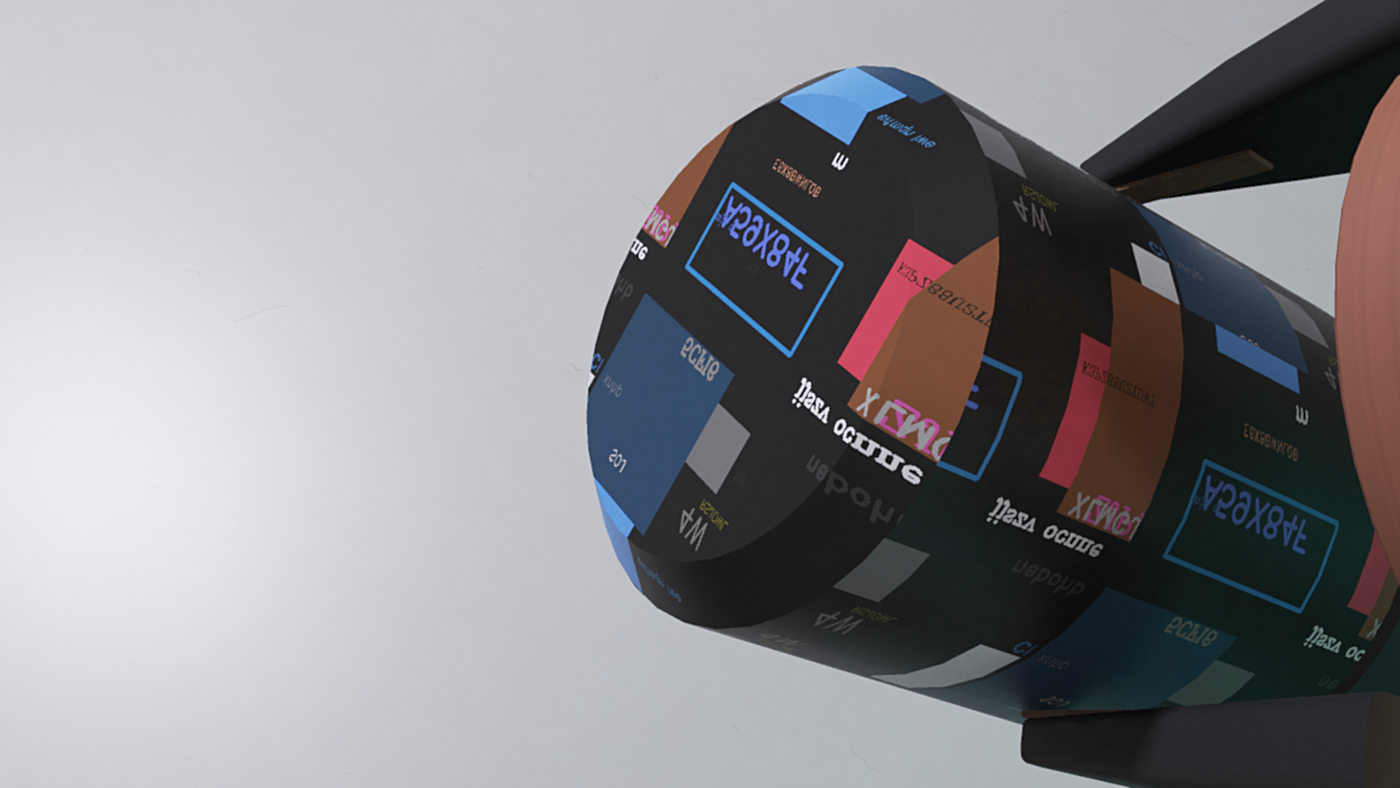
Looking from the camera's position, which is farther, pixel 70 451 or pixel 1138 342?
pixel 70 451

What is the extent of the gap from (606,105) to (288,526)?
0.329 meters

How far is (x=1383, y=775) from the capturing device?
0.170m

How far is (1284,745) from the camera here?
0.178 metres

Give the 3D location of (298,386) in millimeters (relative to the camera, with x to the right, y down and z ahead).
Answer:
(-235, -4, 1066)

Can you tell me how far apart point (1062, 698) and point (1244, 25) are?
1.046m

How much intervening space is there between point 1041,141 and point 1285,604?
95.5 centimetres

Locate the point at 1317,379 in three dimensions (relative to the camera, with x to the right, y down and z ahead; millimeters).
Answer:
(74, -2, 218)

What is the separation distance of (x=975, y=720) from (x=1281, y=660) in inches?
31.39

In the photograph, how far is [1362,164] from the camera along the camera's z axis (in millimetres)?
168

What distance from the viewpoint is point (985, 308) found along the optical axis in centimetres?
18.1

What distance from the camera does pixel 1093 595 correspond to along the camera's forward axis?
20.0cm

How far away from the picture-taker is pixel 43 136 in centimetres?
112.7

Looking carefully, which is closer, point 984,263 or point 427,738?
point 984,263

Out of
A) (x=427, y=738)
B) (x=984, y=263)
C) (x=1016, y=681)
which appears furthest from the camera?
(x=427, y=738)

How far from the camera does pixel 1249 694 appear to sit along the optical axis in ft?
0.728

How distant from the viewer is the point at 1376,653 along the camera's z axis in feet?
0.760

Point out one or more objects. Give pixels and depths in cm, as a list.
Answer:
- jar [977, 423]: 18.1 cm
